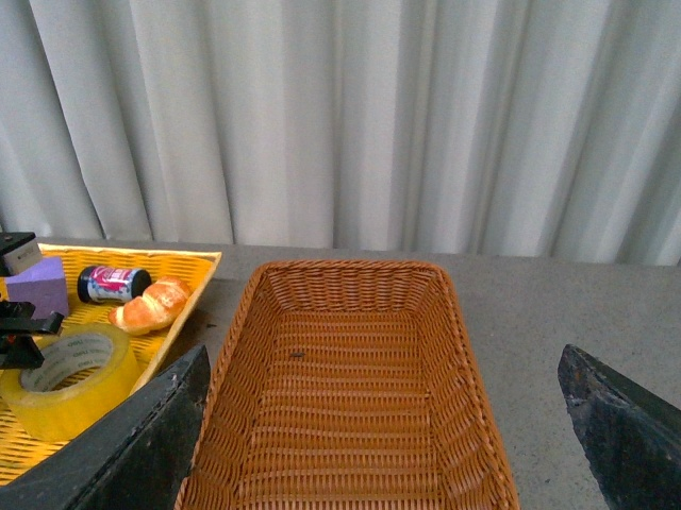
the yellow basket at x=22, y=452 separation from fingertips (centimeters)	43.6
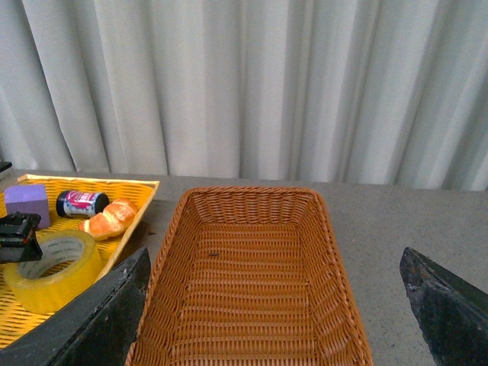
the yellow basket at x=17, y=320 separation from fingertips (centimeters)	43.9
